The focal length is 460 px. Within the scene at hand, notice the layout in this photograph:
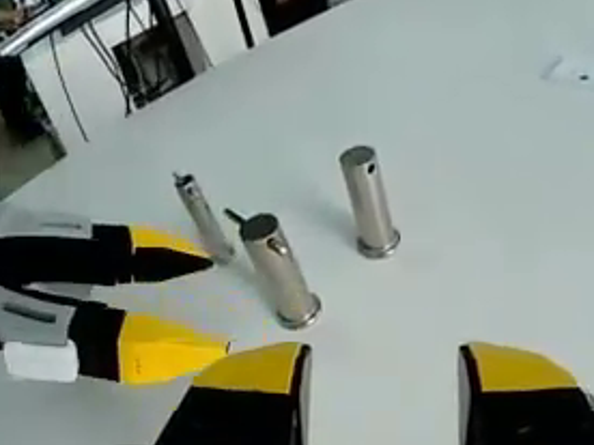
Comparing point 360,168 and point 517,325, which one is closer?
point 517,325

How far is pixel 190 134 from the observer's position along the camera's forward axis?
1.567ft

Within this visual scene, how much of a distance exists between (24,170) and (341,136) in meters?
3.053

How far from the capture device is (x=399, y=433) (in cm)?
18.1

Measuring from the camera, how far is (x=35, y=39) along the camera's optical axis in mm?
513

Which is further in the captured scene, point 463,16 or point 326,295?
point 463,16

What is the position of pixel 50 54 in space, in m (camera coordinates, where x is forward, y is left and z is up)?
(1.733, 1.134, 0.689)

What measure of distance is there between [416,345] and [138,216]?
260 mm

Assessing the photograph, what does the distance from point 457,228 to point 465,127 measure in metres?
0.118

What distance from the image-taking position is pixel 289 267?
0.219 metres

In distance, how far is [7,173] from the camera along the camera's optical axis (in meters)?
2.818

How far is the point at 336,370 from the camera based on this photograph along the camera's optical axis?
8.49 inches

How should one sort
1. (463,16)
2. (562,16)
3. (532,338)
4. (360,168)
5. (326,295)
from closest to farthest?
1. (532,338)
2. (360,168)
3. (326,295)
4. (562,16)
5. (463,16)

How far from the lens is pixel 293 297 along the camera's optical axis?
23.1 cm

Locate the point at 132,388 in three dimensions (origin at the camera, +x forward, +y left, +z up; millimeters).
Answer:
(239, 96, -97)

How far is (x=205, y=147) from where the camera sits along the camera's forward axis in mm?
443

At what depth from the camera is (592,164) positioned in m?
0.261

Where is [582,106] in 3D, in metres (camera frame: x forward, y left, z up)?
(0.314, -0.234, 0.090)

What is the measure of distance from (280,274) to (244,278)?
7.2 centimetres

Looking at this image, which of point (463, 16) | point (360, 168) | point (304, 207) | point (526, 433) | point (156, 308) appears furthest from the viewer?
point (463, 16)

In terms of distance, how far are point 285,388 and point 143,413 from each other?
0.553ft

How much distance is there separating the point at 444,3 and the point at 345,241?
510mm

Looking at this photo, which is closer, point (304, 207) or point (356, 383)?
point (356, 383)
